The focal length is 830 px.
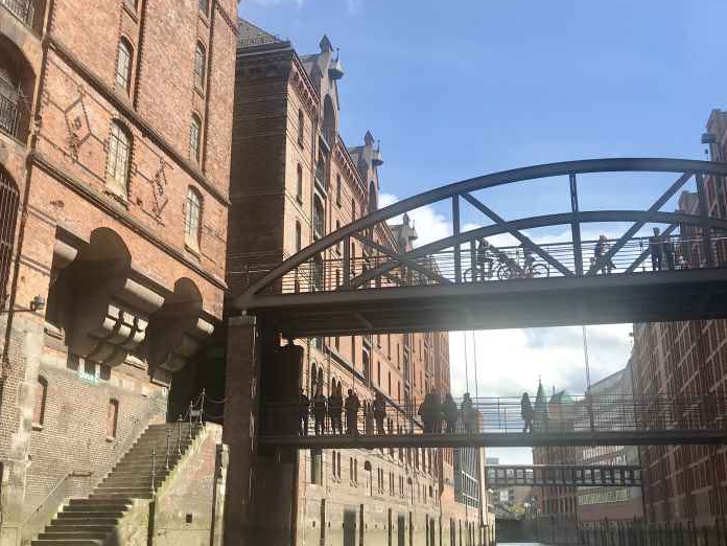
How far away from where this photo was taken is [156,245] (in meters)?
21.3

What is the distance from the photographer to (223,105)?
1048 inches

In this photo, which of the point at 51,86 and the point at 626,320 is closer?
the point at 51,86

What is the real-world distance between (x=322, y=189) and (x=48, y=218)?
62.2ft

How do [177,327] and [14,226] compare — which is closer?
[14,226]

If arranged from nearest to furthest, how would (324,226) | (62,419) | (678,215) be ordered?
(62,419) < (678,215) < (324,226)

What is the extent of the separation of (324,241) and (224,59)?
8.26 meters

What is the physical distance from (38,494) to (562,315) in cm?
1469

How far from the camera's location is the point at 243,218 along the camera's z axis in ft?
95.8

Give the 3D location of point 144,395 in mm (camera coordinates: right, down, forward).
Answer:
(-5903, 3307, 22444)

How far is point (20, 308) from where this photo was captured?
15.5 meters

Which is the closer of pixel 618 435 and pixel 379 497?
pixel 618 435

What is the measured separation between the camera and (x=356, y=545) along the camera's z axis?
113 feet

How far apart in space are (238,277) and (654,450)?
63346 millimetres

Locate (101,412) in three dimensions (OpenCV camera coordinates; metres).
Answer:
(-6.33, 3.37, 20.11)

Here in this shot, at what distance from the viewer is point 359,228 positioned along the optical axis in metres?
23.1

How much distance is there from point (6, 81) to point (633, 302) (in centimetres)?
1664

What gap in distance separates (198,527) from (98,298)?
19.6ft

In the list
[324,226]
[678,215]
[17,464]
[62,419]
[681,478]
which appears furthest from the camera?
[681,478]

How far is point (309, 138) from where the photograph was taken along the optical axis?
3312 centimetres

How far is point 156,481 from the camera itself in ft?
62.6

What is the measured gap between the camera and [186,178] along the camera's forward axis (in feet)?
77.1

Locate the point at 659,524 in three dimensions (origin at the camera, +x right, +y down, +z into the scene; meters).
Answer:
(26.08, 22.12, 74.09)
